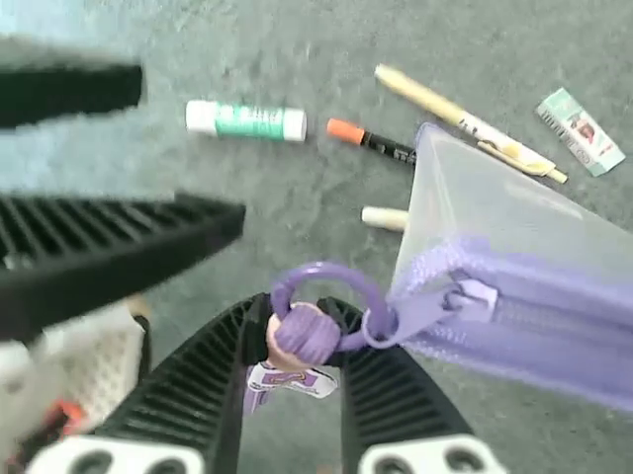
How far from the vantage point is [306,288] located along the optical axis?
0.956 ft

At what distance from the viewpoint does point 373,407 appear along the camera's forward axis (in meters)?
0.090

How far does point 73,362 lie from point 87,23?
0.248m

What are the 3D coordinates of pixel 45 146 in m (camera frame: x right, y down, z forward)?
(-0.202, -0.066, 0.323)

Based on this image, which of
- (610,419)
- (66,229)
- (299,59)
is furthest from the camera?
(299,59)

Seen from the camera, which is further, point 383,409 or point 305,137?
point 305,137

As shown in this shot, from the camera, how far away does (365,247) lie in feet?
0.962

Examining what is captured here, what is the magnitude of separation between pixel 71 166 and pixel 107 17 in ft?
0.385

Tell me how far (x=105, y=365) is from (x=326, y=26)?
0.273 meters

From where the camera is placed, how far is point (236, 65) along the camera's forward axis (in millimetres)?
320

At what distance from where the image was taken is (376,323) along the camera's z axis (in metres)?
0.103

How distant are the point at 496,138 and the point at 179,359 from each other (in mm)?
256

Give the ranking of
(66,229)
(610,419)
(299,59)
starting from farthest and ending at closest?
(299,59)
(610,419)
(66,229)

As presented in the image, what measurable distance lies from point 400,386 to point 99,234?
6.8 centimetres

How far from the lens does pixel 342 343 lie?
4.32 inches

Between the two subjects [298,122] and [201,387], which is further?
[298,122]

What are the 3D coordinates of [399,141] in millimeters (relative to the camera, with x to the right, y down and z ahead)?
(50, -65, 302)

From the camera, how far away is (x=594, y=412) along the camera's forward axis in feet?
0.879

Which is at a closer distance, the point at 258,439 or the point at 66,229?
the point at 66,229

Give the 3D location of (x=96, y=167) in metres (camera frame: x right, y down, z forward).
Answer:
(-0.162, -0.050, 0.317)

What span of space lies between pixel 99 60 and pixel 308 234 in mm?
198

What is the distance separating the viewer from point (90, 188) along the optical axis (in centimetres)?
31.5

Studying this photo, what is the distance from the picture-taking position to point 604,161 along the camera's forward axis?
0.275 meters
